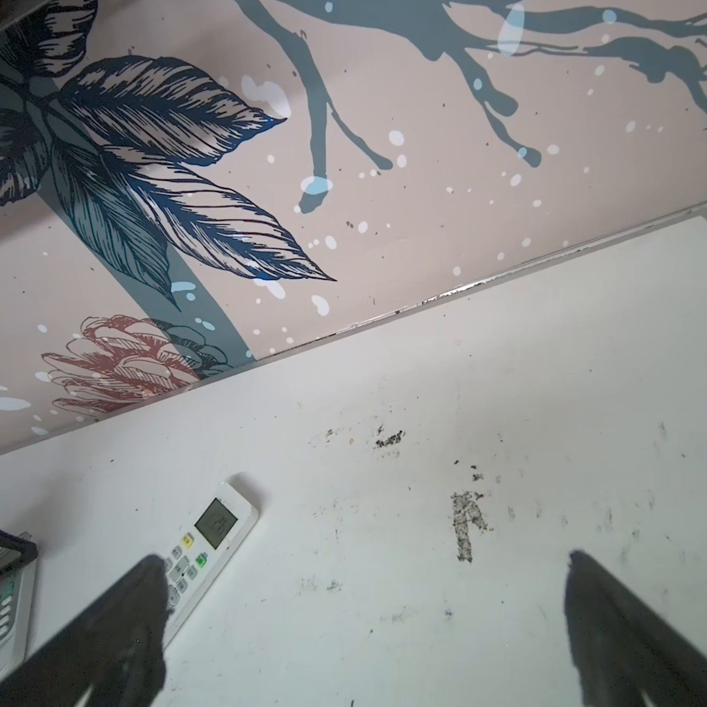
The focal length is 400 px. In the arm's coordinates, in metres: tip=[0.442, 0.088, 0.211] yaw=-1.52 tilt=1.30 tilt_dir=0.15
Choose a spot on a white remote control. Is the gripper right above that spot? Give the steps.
White remote control: at (209, 540)
Going straight down, the gripper lands at: (480, 700)
Offset right in the picture ≈ -0.203 m
Offset up in the picture ≈ 0.106 m
Picture right, in the arm's axes = (cos(yaw), sin(yaw)) = (cos(-1.52), sin(-1.52)) = (0.051, -0.999)
Picture up, in the arm's axes = (-sin(yaw), cos(yaw)) = (0.999, 0.051)
Move = offset right × picture right + offset up × picture up = -0.203 × (0.051, -0.999) + 0.106 × (0.999, 0.051) = (0.096, 0.208) m
Goal = tip + move = (0.442, 0.088) + (0.096, 0.208) = (0.538, 0.296) m
Length of the move = √(0.096² + 0.208²) = 0.229 m
Lined up (within 0.02 m)? 0.229 ≥ 0.02, so no
